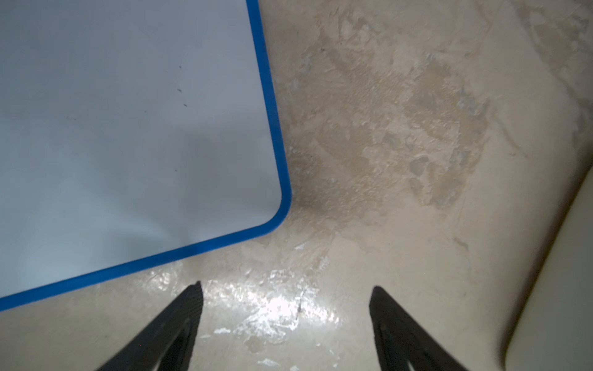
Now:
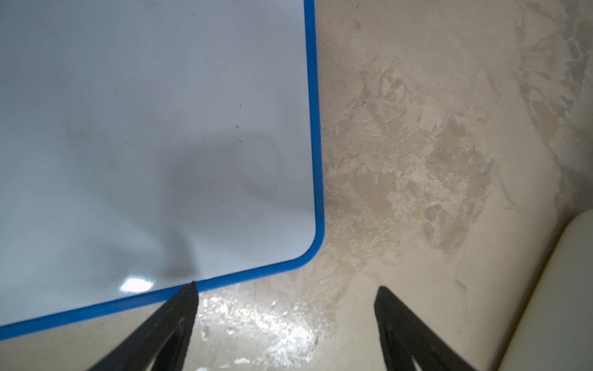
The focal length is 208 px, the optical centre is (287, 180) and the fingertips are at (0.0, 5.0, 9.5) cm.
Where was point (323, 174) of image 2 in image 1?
[283, 134]
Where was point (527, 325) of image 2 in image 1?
[546, 283]
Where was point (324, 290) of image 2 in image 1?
[301, 256]
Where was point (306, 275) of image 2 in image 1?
[280, 242]
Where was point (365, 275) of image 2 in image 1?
[346, 238]
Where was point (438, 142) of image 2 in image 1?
[417, 86]
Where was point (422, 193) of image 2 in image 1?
[403, 145]
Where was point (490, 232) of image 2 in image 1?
[492, 183]
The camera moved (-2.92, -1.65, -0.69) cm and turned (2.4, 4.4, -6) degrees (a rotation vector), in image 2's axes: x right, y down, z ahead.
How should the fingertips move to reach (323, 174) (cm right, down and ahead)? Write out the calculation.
Same point in image 1: (283, 134)
Lens distortion: small
With the camera's turn undone = (283, 134) rotated by (-2.4, -4.4, 6) degrees = (271, 142)
Parallax in x = 271 - 323 = -52 px
Pixels from centre = 271 - 287 = -16 px
Depth = (focal length · move right - pixels from centre · move ahead) / parallax = (208 · (-2.92) - (-16) · (-0.69)) / (-52) = (-607.36 - 11.04) / (-52) = -618.4 / (-52) = 11.9 cm
Right of the camera = (x - centre x) · depth / focal length = (323 - 287) · 11.9 / 208 = 2.1 cm
Down from the camera = (y - centre y) · depth / focal length = (174 - 180) · 11.9 / 208 = -0.3 cm
From the fingertips = (right, down, depth) - fingertips = (2.1, -0.3, 11.9) - (0.0, 5.0, 9.5) = (2.1, -5.3, 2.4) cm
Between the fingers? no
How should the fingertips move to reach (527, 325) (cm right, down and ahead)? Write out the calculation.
Same point in image 1: (546, 283)
Lens distortion: small
With the camera's turn undone = (546, 283) rotated by (-2.4, -4.4, 6) degrees = (503, 309)
Parallax in x = 503 - 527 = -24 px
Pixels from centre = 503 - 287 = 216 px
Depth = (focal length · move right - pixels from centre · move ahead) / parallax = (208 · (-2.92) - 216 · (-0.69)) / (-24) = (-607.36 - (-149.04)) / (-24) = -458.32 / (-24) = 19.1 cm
Right of the camera ≈ 22.1 cm
Down from the camera ≈ 12.5 cm
From the fingertips = (right, down, depth) - fingertips = (22.1, 12.5, 19.1) - (0.0, 5.0, 9.5) = (22.1, 7.5, 9.6) cm
Between the fingers? no
